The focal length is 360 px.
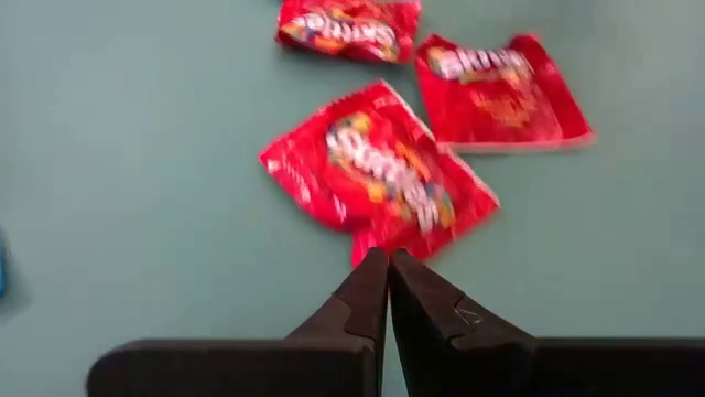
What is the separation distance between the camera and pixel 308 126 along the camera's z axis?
0.157 meters

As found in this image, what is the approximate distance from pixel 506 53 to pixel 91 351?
229 millimetres

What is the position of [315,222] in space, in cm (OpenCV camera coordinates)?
(-1.6, 0.8, 14.7)

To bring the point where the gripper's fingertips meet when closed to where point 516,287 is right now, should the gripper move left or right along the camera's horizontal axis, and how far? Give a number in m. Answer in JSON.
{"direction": "right", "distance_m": 0.053}

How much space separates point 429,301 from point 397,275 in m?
0.017

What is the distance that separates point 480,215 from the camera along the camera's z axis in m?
0.150

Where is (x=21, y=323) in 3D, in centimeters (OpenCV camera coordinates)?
(-11.5, 4.2, 12.1)

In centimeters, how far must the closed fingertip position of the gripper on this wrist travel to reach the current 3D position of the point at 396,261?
1.5

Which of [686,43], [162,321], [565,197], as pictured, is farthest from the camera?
[686,43]

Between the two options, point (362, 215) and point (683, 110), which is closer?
point (362, 215)

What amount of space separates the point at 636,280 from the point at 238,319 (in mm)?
158

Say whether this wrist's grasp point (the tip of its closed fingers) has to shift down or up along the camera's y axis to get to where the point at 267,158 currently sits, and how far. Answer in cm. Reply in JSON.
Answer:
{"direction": "up", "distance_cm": 3.8}

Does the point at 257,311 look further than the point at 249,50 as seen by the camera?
No

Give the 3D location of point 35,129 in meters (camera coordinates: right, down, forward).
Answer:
(-0.143, -0.033, 0.158)

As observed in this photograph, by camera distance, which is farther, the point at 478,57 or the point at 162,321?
the point at 478,57

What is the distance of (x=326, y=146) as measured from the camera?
0.152 metres

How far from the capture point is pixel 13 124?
159mm

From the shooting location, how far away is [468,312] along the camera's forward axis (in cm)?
6.6

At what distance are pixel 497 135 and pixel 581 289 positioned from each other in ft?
0.252

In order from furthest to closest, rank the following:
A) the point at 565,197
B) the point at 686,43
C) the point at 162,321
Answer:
the point at 686,43 → the point at 565,197 → the point at 162,321

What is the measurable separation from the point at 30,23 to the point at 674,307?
13.13 inches

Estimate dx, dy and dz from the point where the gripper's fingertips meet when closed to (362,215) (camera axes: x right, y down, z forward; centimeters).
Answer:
(-0.7, -1.4, 2.9)

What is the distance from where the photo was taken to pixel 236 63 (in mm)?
186

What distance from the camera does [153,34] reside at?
0.192 metres

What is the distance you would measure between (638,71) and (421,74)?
0.443ft

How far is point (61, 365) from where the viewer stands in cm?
11.6

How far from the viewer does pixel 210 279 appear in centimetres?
13.3
